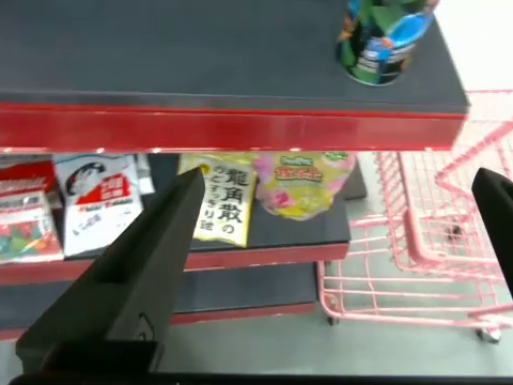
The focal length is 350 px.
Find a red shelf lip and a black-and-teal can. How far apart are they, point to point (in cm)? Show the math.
Red shelf lip: at (25, 127), depth ≈ 26.1 cm
Black-and-teal can: at (386, 22), depth ≈ 26.4 cm
Difference across the image ≈ 28.2 cm
Depth difference = 26.4 - 26.1 = 0.3 cm
Distance = √(difference across the image² + depth difference²) = √(28.2² + 0.3²) = 28.2 cm
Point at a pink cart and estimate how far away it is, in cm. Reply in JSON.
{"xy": [400, 281], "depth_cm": 119.4}
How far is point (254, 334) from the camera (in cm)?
106.4
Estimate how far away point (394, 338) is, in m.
1.118
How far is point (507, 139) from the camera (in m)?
0.869
